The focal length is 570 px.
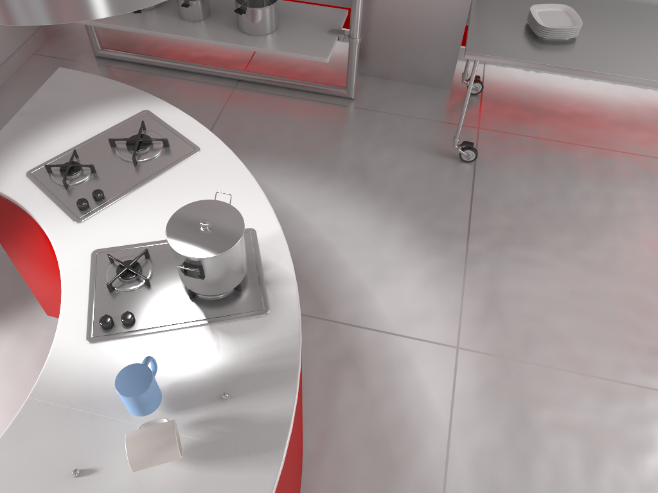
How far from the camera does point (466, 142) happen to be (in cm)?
307

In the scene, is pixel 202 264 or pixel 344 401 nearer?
pixel 202 264

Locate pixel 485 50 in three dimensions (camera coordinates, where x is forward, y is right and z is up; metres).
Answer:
(2.64, 0.72, 0.91)

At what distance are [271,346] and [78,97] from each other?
122cm

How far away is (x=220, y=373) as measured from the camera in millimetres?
1356

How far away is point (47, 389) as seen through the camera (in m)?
1.32

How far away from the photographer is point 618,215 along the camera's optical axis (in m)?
2.94

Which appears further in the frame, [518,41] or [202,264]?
[518,41]

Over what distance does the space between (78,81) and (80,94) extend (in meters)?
0.08

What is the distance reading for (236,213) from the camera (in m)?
1.41

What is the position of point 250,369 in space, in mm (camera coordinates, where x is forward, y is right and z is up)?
(1367, -189, -295)

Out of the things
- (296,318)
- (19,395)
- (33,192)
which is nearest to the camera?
(296,318)

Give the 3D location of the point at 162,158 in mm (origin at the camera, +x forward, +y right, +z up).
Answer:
(1815, -531, 281)

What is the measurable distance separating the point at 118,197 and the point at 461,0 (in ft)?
7.62

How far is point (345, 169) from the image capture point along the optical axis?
310 centimetres

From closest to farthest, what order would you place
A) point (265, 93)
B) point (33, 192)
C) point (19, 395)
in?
point (33, 192) < point (19, 395) < point (265, 93)

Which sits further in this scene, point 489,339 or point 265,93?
point 265,93

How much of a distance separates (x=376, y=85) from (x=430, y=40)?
16.8 inches

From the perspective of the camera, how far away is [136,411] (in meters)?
1.24

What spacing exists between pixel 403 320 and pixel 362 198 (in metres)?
0.75

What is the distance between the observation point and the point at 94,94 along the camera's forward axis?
2.02 meters

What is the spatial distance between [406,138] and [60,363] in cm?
238

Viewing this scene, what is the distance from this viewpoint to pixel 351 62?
10.8 feet
